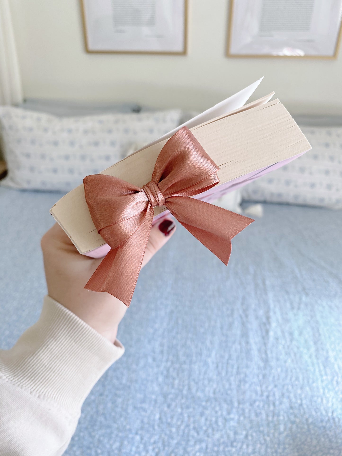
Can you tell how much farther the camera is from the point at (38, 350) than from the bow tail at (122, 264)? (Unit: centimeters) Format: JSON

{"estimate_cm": 7.3}

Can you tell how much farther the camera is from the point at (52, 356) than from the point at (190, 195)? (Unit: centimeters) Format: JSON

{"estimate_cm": 6.9}

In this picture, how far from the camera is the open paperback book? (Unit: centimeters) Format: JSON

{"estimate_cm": 31.0}

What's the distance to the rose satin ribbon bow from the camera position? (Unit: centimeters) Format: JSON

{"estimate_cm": 29.3}

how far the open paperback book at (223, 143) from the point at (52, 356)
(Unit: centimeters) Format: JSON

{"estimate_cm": 25.3}

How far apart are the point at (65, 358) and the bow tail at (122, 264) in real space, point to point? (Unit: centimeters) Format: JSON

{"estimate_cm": 14.1}

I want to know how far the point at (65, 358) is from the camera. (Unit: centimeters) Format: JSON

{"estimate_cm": 37.3}

